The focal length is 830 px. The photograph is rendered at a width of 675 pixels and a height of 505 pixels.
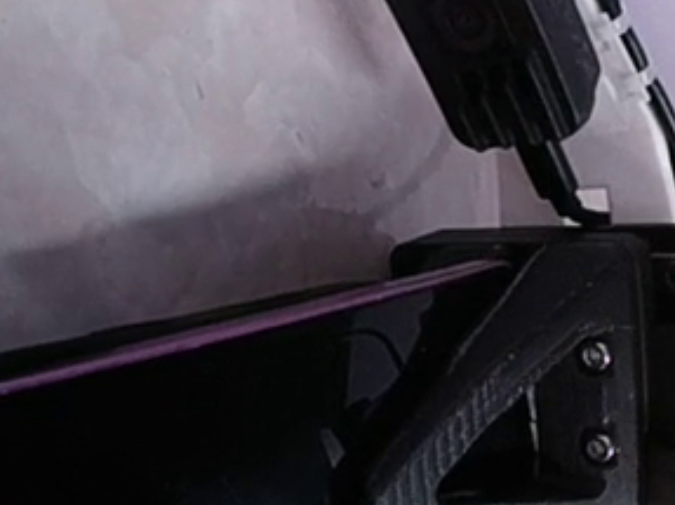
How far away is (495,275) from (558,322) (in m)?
0.018

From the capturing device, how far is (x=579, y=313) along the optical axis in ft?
0.546

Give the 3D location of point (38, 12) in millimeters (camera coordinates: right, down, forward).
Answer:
(-48, -40, 126)

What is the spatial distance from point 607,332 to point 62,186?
113mm

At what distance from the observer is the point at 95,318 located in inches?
5.25

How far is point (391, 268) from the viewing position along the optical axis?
23.1cm

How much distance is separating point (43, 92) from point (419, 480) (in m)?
0.092

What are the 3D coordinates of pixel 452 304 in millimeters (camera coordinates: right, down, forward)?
(23, 10, 166)

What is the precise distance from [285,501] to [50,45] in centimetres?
8.4

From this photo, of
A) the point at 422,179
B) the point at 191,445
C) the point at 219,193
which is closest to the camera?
the point at 191,445

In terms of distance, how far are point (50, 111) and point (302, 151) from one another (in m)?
0.077

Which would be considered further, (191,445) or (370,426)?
(370,426)

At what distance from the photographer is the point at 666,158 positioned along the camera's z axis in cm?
19.5

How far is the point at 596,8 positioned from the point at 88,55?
0.114m

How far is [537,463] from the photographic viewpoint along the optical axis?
17.8cm

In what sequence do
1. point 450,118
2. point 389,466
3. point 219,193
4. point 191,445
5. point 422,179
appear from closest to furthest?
point 191,445
point 389,466
point 219,193
point 450,118
point 422,179

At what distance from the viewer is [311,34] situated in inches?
7.99

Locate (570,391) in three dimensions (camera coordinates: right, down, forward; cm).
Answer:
(5.1, 2.9, 17.4)

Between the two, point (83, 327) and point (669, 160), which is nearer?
point (83, 327)

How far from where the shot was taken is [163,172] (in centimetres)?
15.1

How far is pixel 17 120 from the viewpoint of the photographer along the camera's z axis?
0.121 m

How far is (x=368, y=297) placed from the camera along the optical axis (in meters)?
0.148
